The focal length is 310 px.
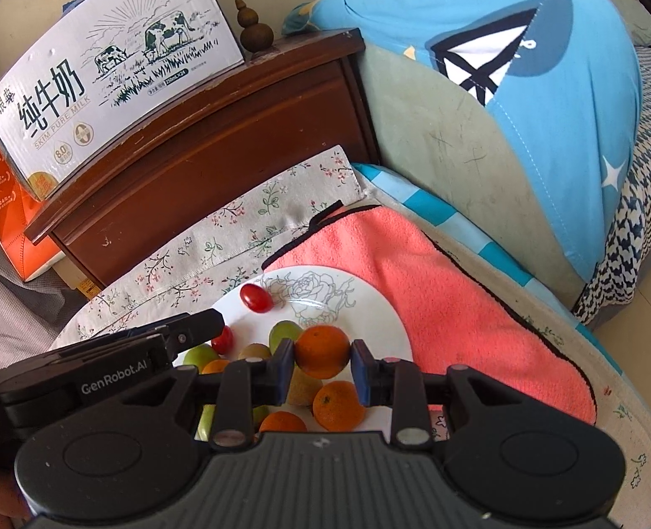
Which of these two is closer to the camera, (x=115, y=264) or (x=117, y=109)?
(x=117, y=109)

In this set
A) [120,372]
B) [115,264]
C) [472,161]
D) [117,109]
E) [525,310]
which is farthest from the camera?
[115,264]

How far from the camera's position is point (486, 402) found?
7.1cm

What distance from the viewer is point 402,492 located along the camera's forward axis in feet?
0.13

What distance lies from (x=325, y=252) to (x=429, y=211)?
0.417 feet

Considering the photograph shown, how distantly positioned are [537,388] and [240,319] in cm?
22.8

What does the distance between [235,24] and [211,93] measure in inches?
10.76

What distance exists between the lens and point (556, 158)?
0.14 metres

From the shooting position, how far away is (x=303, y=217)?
36.0 cm

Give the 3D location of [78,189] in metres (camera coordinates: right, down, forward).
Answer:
(-0.284, -0.089, 0.269)

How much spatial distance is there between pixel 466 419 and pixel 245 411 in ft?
0.17

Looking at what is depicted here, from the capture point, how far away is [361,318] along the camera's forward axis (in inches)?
8.51

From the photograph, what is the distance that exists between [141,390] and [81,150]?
1.286 ft

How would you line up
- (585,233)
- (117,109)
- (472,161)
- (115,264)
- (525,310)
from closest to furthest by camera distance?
(585,233) → (525,310) → (472,161) → (117,109) → (115,264)

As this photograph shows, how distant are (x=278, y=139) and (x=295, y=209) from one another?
0.09 metres

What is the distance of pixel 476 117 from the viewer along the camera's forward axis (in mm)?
197

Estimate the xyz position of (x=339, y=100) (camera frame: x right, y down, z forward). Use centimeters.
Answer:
(1.8, -20.2, 34.8)

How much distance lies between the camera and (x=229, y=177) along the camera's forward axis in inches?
14.04

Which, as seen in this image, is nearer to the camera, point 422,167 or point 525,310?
point 525,310

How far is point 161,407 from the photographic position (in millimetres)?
61

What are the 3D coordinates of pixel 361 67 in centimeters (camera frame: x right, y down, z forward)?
(4.5, -24.3, 32.9)

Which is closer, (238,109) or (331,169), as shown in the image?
(238,109)

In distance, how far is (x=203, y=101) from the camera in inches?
10.93
